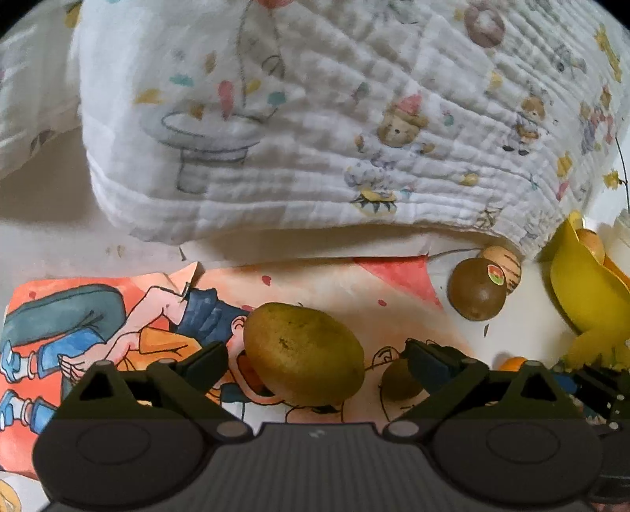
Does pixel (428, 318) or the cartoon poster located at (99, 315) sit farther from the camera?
Pixel (428, 318) is farther.
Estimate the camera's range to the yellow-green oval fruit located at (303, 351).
I'd say 0.134 meters.
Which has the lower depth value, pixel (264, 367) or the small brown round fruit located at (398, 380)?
It looks like pixel (264, 367) is nearer.
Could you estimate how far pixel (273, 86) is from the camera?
Around 0.084 meters.
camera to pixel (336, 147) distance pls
The depth is 0.123 meters.
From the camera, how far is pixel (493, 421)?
Roughly 0.054 meters from the viewpoint.
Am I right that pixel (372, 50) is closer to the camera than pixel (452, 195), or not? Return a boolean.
true
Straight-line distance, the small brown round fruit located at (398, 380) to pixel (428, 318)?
0.087 meters
